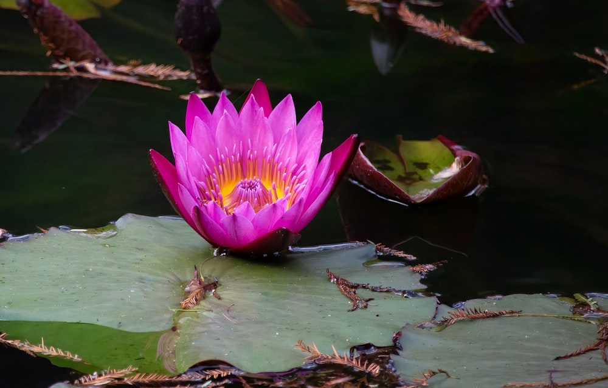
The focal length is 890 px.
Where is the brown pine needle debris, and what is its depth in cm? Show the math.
Pixel: (471, 316)
Endpoints: (418, 325), (520, 309)
Span in pixels = sqrt((520 - 418)**2 + (325 - 309)**2) = 103 px
True span ~ 5.4 cm
Distance from the camera = focal length * true span / span in pixels = 890 * 5.4 / 103 = 46.7 cm
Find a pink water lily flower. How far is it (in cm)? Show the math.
Pixel: (250, 171)
Endpoints: (157, 176), (348, 166)
Span in pixels = sqrt((348 - 157)**2 + (176 - 166)**2) = 191 px
True span ~ 10.9 cm
Distance from the camera = focal length * true span / span in pixels = 890 * 10.9 / 191 = 50.8 cm
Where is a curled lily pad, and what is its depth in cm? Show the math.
Pixel: (419, 170)
Endpoints: (351, 167), (486, 176)
Span in pixels = sqrt((486 - 351)**2 + (176 - 167)**2) = 135 px
True span ~ 9.3 cm
Distance from the camera = focal length * true span / span in pixels = 890 * 9.3 / 135 = 61.3 cm
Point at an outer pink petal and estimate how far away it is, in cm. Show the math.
Pixel: (327, 180)
Endpoints: (295, 231), (355, 135)
Span in pixels = sqrt((355 - 295)**2 + (231 - 135)**2) = 113 px
True span ~ 6.3 cm
Distance from the camera = focal length * true span / span in pixels = 890 * 6.3 / 113 = 49.6 cm
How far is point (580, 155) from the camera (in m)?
0.642
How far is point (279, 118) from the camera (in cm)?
51.9
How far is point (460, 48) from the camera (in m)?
0.854
